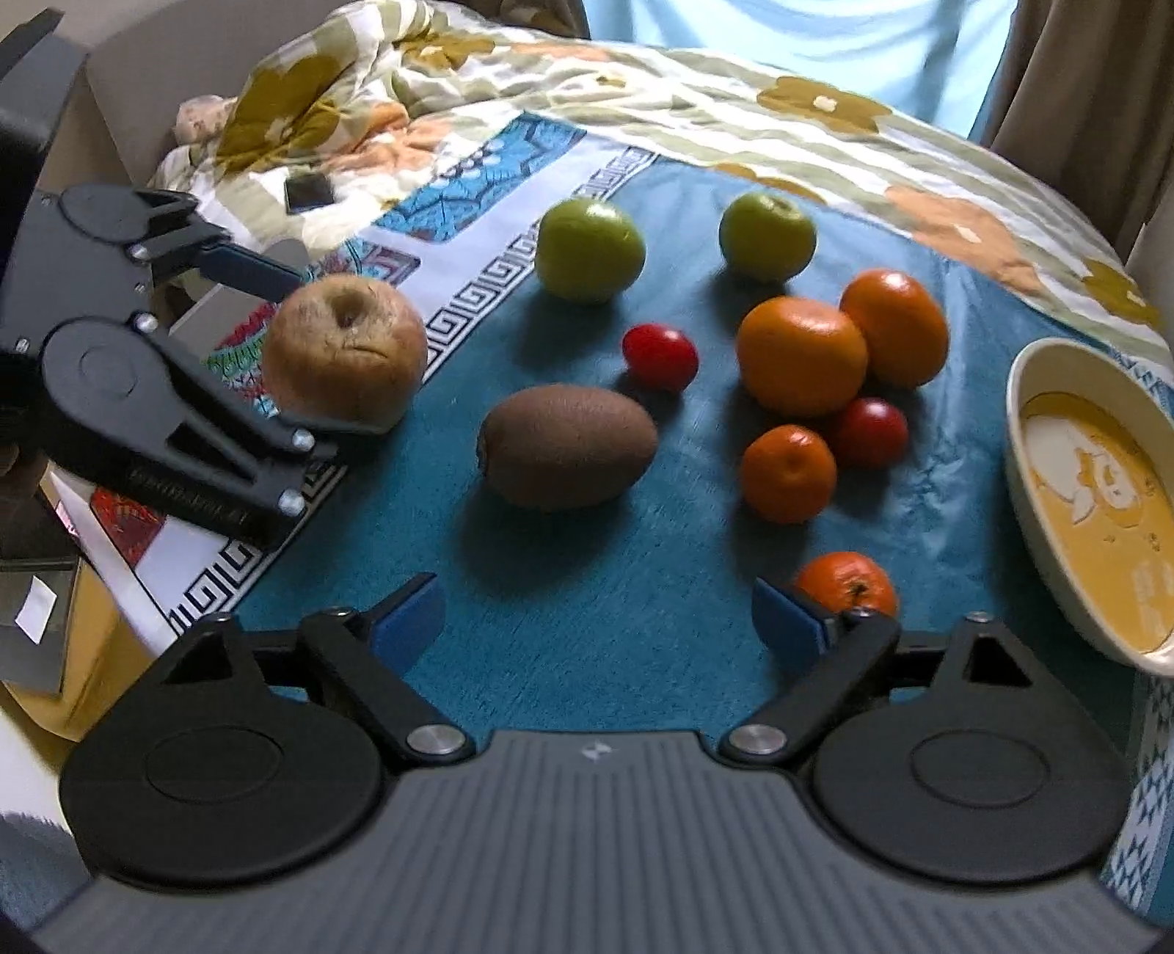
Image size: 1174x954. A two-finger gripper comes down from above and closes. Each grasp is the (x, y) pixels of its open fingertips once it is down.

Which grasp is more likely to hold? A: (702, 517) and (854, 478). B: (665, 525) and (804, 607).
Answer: A

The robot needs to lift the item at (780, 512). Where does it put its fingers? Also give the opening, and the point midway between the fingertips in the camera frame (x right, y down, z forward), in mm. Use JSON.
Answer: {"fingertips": [[715, 454], [843, 527]], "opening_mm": 59, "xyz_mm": [72, 14, 204]}

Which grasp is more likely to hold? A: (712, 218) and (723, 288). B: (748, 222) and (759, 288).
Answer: B

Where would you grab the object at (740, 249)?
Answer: [[684, 247], [838, 262]]

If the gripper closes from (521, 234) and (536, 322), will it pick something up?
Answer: No

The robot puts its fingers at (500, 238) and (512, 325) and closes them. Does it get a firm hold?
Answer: No

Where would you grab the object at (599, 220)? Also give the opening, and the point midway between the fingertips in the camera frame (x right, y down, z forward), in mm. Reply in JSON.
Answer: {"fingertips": [[517, 252], [673, 269]], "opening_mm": 82, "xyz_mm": [0, -99, 268]}

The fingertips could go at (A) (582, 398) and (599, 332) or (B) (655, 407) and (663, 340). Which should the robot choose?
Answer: B

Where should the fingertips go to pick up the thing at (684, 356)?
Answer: [[609, 349], [710, 388]]

